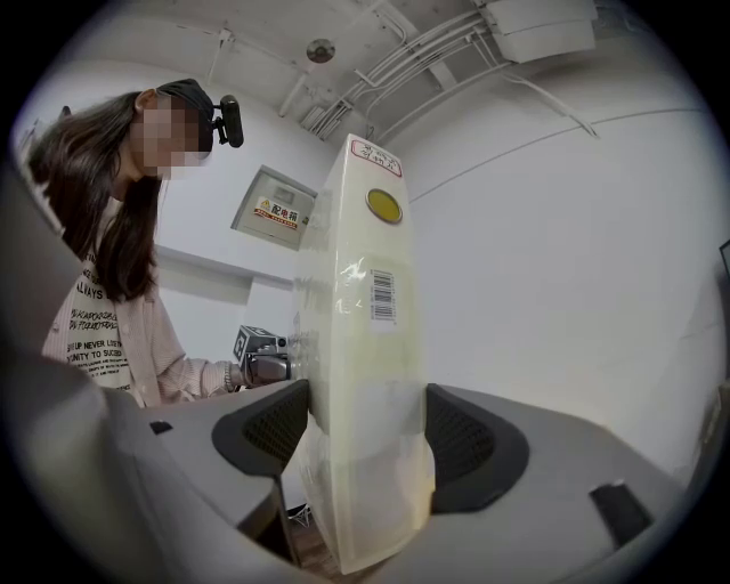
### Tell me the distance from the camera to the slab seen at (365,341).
89 mm.

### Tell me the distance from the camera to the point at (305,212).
1020 mm.

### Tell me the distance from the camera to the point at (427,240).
956 mm.

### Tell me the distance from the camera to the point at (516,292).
592 mm.

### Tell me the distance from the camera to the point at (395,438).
82 mm.

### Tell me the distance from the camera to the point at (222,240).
672 mm.

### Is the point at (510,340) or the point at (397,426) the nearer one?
The point at (397,426).

